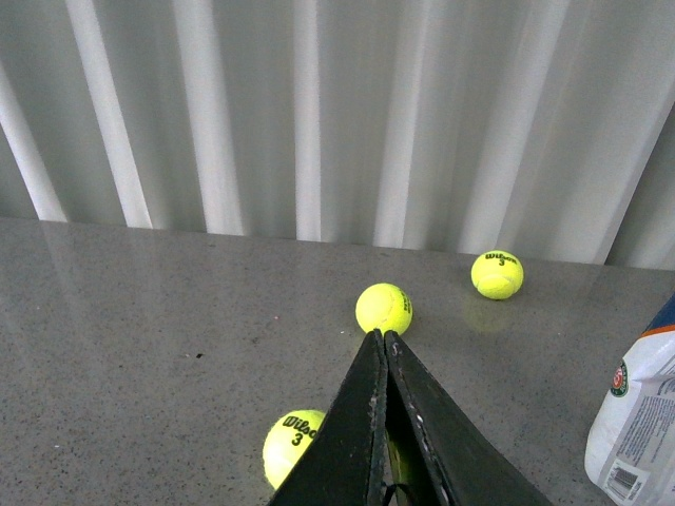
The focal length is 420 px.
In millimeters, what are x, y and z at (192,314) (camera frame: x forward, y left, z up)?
(529, 182, -70)

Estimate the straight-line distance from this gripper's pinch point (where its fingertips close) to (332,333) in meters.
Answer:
0.42

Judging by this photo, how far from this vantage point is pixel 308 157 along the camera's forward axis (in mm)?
636

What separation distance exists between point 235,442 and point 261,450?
0.083 ft

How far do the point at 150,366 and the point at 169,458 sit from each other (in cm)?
11.9

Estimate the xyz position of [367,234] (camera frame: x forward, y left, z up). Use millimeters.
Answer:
(715, -52, 42)

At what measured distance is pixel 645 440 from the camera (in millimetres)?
311

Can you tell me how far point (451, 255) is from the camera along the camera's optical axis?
27.54 inches

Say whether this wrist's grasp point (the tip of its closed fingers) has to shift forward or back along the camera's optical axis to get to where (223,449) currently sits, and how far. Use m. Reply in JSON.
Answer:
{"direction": "forward", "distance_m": 0.271}

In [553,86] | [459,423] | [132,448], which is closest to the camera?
[459,423]

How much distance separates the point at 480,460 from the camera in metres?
0.06

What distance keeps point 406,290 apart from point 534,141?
281 mm

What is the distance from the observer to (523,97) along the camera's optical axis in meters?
0.57

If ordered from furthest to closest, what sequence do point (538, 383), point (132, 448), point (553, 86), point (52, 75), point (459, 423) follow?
point (52, 75)
point (553, 86)
point (538, 383)
point (132, 448)
point (459, 423)

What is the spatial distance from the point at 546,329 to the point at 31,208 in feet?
2.79

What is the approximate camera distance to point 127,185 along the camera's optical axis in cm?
68.0

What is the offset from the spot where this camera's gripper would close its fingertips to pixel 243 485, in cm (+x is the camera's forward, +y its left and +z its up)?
(24.4, 8.7, -16.6)

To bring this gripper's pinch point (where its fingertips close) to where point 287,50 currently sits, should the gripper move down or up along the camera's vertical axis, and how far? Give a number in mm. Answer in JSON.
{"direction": "up", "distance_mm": 305}

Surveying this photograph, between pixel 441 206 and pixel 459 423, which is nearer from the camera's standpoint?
pixel 459 423

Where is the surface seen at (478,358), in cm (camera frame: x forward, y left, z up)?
(49.1, -16.5, -11.7)

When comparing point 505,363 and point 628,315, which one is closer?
point 505,363

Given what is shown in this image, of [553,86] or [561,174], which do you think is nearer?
[553,86]

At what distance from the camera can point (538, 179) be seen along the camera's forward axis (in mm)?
644

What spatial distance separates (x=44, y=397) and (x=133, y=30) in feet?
1.55

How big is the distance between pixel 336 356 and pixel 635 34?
0.55 metres

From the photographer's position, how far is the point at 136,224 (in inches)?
28.44

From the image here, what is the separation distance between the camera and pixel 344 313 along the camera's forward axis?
1.795 ft
